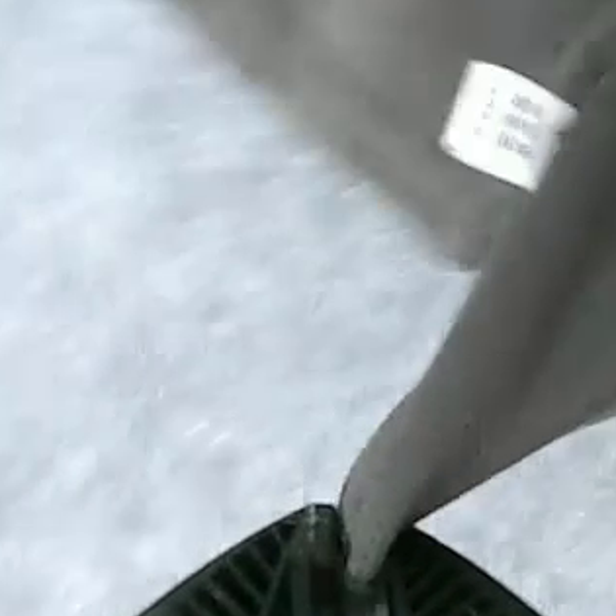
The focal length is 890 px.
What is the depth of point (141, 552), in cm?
25.4
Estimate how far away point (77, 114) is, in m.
0.232
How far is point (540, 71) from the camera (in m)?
0.207
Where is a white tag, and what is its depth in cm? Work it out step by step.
Location: (507, 122)
Edges: (481, 171), (527, 78)
Apparent size = sqrt((527 - 481)^2 + (171 - 78)^2) = 104 px
True size: about 2.3 cm
Distance from the camera = focal length * true size / apparent size = 890 * 2.3 / 104 = 19.7 cm
